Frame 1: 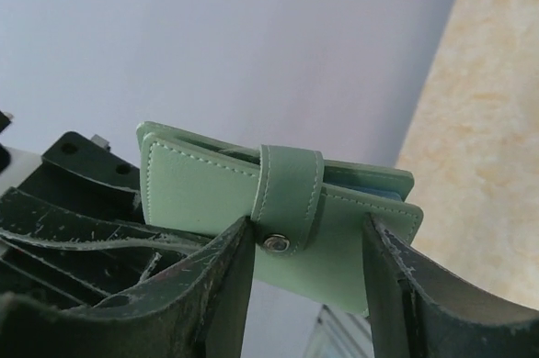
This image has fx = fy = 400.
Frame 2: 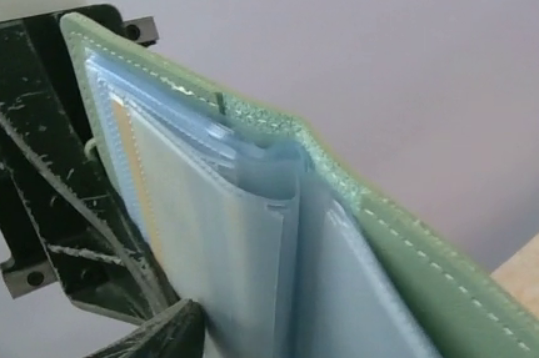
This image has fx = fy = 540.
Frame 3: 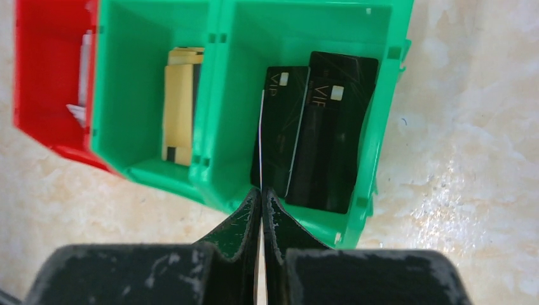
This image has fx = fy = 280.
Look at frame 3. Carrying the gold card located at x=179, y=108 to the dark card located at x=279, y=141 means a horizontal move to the right in the frame.
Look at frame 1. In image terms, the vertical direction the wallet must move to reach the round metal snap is down.
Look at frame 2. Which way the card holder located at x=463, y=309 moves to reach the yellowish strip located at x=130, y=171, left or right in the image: left.
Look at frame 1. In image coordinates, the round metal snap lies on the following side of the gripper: left.
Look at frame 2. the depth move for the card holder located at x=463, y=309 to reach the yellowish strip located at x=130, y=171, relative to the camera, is farther
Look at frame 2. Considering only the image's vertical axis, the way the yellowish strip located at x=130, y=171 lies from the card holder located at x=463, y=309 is up.
